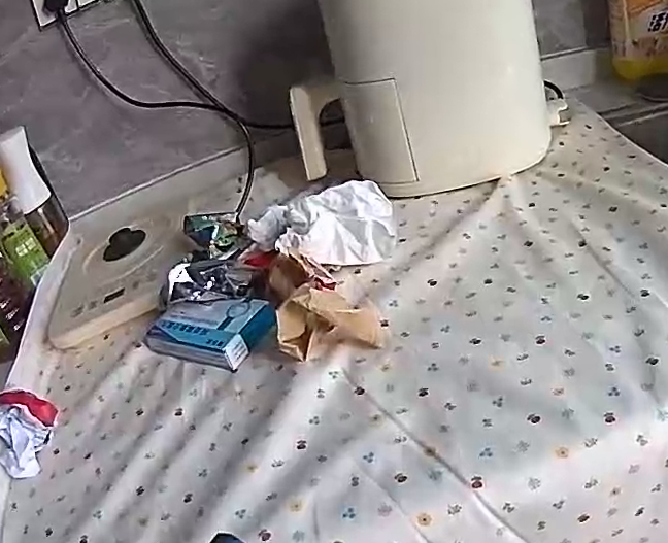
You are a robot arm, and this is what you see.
- Can you see a white crumpled tissue?
- Yes.
- Give the pixel coordinates of a blue box. Write "absent" for anything that's not in the picture.
- [211, 333]
